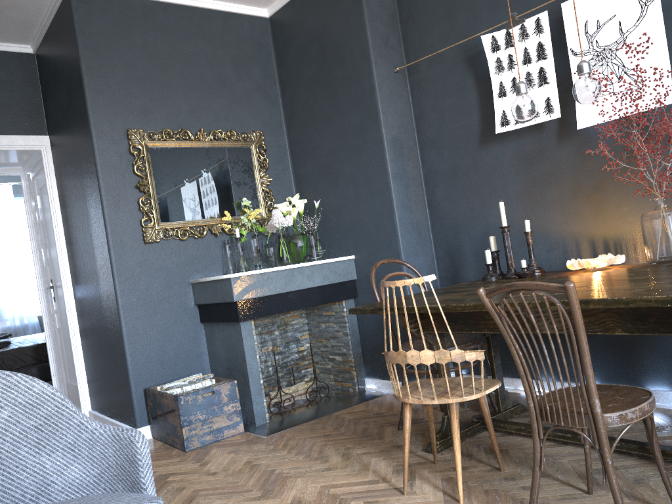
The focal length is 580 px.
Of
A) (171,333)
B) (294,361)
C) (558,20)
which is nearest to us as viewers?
(558,20)

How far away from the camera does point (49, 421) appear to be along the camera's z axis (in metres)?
1.66

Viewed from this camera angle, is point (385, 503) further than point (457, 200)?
No

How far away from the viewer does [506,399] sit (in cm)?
306

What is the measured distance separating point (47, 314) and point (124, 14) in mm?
2857

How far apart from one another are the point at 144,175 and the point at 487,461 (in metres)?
2.77

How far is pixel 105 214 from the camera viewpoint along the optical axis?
147 inches

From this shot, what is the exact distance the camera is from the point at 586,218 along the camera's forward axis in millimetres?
3075

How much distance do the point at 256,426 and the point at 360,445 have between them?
0.92 metres

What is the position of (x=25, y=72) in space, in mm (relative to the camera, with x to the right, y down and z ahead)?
(-2442, -1487, 4583)

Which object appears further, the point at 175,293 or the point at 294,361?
the point at 294,361

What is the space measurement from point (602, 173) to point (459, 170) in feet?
3.06

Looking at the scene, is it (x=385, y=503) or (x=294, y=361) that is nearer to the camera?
(x=385, y=503)

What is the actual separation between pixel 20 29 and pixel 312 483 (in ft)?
12.8

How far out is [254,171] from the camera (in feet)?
14.5

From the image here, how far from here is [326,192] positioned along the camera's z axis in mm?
4328

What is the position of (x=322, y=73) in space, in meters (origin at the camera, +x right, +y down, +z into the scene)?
(-0.10, -1.36, 4.19)

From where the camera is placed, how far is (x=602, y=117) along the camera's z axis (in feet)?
9.26

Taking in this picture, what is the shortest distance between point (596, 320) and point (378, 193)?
206cm

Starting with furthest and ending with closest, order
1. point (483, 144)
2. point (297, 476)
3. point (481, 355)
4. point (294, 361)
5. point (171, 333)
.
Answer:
1. point (294, 361)
2. point (171, 333)
3. point (483, 144)
4. point (297, 476)
5. point (481, 355)

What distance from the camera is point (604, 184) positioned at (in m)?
2.98

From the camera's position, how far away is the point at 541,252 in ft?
10.9

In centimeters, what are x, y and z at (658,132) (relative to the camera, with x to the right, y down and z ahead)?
(139, -56, 251)
